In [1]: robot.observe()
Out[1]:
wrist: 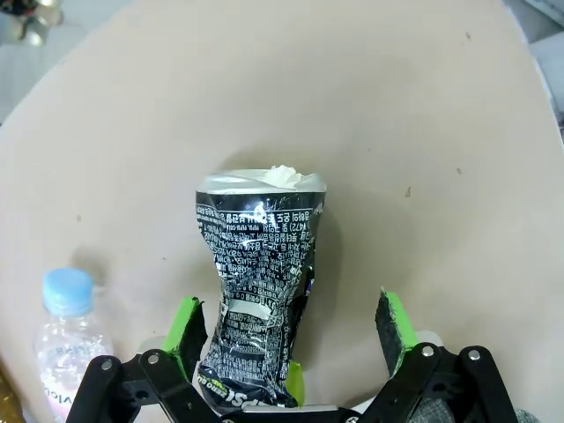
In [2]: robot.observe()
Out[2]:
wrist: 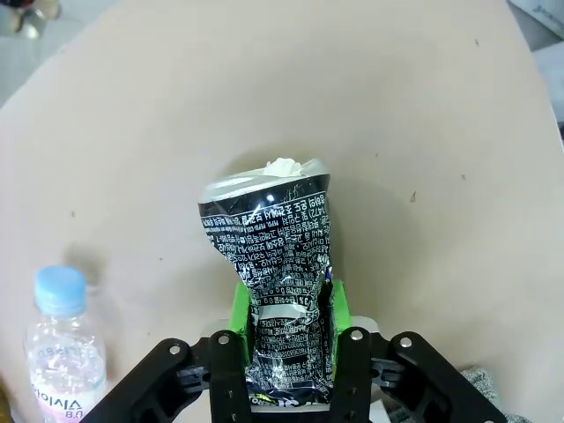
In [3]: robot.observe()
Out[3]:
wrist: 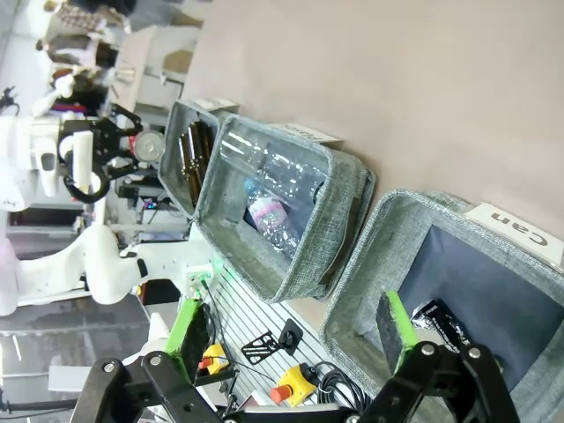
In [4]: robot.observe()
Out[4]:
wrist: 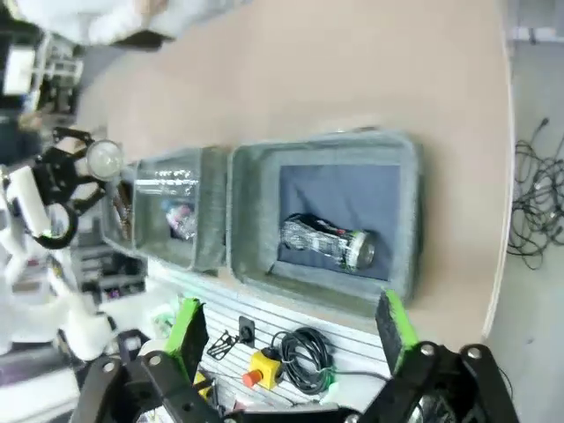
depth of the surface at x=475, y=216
Looks like 35.0 cm.

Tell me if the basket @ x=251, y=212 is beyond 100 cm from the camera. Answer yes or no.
no

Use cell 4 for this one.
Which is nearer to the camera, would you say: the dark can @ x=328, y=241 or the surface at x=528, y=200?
The dark can @ x=328, y=241, it seems.

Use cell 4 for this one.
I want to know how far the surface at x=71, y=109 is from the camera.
The camera is 405.3 cm from the surface at x=71, y=109.

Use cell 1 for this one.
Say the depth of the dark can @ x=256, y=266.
It's 12.8 cm away.

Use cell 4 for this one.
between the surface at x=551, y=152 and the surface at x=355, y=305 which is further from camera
The surface at x=551, y=152, I'd say.

